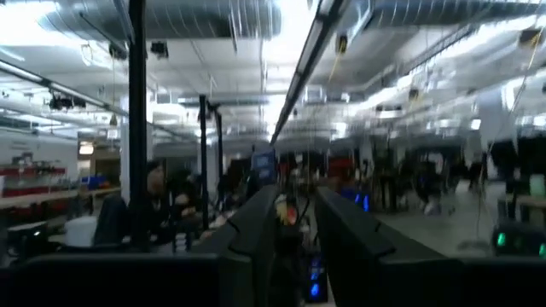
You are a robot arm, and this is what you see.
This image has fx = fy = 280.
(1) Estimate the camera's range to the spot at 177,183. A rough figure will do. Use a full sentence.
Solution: Seen from the camera, the spot at 177,183 lies at a depth of 2.6 m.
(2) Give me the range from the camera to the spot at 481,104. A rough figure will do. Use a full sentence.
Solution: The z-distance from the camera to the spot at 481,104 is 4.3 m.
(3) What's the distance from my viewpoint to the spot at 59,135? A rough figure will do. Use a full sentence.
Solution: Relative to the camera, the spot at 59,135 sits at a depth of 4.4 m.
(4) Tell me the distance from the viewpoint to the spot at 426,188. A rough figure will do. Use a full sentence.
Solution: The spot at 426,188 lies at roughly 4.8 m from the camera.
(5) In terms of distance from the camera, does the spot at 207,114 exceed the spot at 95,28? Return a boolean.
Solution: True
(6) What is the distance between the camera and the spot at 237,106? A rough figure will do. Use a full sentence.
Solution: The spot at 237,106 sits 4.6 m from the camera.
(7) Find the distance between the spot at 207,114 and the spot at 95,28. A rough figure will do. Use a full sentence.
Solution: The estimated distance from the spot at 95,28 to the spot at 207,114 is 2.3 m.
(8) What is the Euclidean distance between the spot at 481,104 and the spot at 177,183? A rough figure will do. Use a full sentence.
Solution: From the spot at 481,104 to the spot at 177,183 it is 4.6 m.
